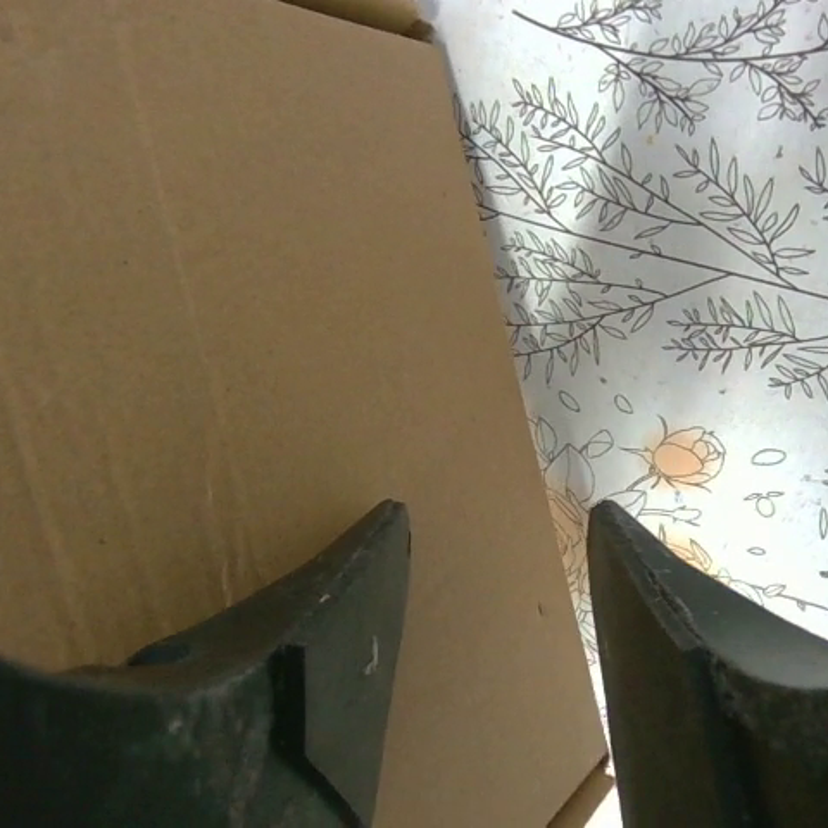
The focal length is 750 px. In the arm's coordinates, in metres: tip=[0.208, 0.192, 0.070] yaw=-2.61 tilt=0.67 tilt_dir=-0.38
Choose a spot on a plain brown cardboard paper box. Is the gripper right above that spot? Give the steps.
Plain brown cardboard paper box: at (135, 332)
Going straight down, the gripper lands at: (606, 410)
Gap right in the picture ≈ -0.039 m
Gap up in the picture ≈ 0.043 m
Picture right, in the arm's axes = (cos(yaw), sin(yaw)) = (cos(-2.61), sin(-2.61)) = (-0.862, -0.507)
Picture up, in the arm's axes = (-sin(yaw), cos(yaw)) = (0.507, -0.862)
Move = gap right × picture right + gap up × picture up = -0.039 × (-0.862, -0.507) + 0.043 × (0.507, -0.862) = (0.055, -0.017) m
Goal = tip + move = (0.208, 0.192) + (0.055, -0.017) = (0.263, 0.175) m
Length of the move = √(0.055² + (-0.017)²) = 0.058 m
Lined up (within 0.02 m)? 0.058 ≥ 0.02, so no
